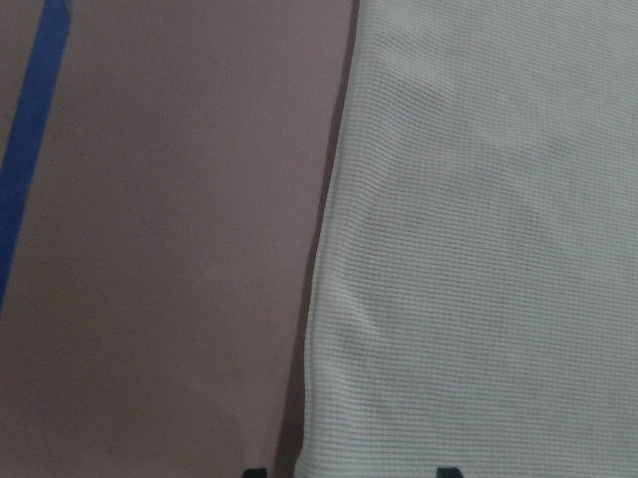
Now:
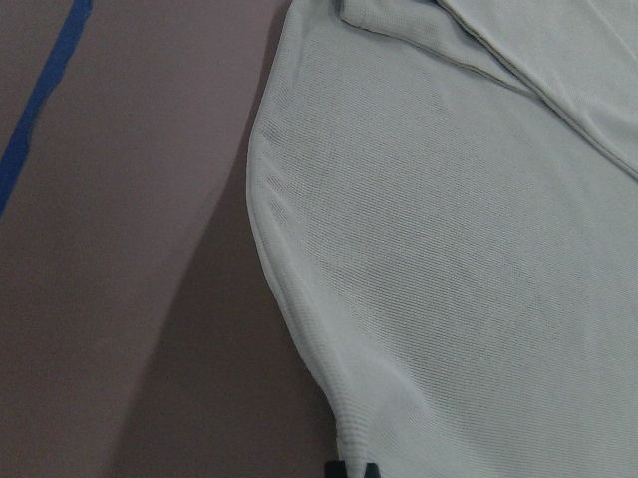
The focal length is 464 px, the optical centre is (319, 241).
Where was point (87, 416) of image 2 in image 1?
[202, 376]
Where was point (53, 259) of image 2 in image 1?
[125, 166]
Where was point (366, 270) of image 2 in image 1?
[549, 148]
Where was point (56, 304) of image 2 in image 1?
[139, 227]
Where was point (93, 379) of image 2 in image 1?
[203, 326]
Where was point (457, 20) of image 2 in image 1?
out of view
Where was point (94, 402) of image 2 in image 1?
[209, 357]
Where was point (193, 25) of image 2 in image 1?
out of view
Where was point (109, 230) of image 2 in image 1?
[193, 120]
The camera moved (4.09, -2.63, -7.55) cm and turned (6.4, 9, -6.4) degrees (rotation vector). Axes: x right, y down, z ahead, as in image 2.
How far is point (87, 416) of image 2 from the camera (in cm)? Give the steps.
Same point in image 1: (202, 376)
Lens distortion: small
Corrected for the turn = (202, 376) rotated by (-6.4, -9, 6.4) degrees = (95, 424)
Shift in x = 95 − 87 = 8 px, too small to triangulate
Estimated depth ≈ 21.9 cm
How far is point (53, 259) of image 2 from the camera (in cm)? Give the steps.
Same point in image 1: (125, 166)
Lens distortion: small
Corrected for the turn = (125, 166) rotated by (-6.4, -9, 6.4) degrees = (44, 188)
Shift in y = 188 − 259 = -71 px
Pixels from centre = 188 − 241 = -53 px
Depth = (focal length × move down − pixels from centre × move ahead) ÷ shift = (464 × (-2.63) − (-53) × (-7.55)) ÷ (-71) = (-1220.32 − 400.15) ÷ (-71) = -1620.47 ÷ (-71) = 22.8 cm
